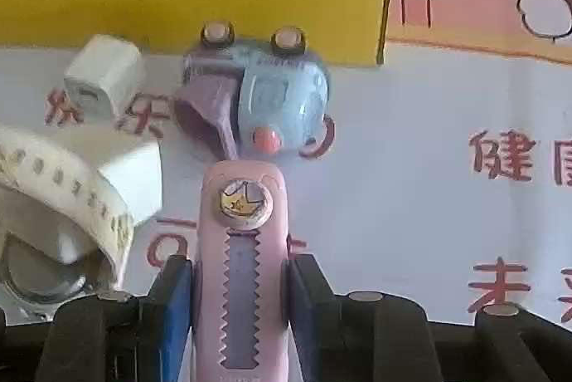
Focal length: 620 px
What is the distance between the camera and the small white plug?
around 26.4 centimetres
please estimate depth for the grey-purple toy
around 23.7 centimetres
how wide would u say the small white plug is
around 3.3 centimetres
Find the depth of the pink utility knife.
around 13.2 centimetres
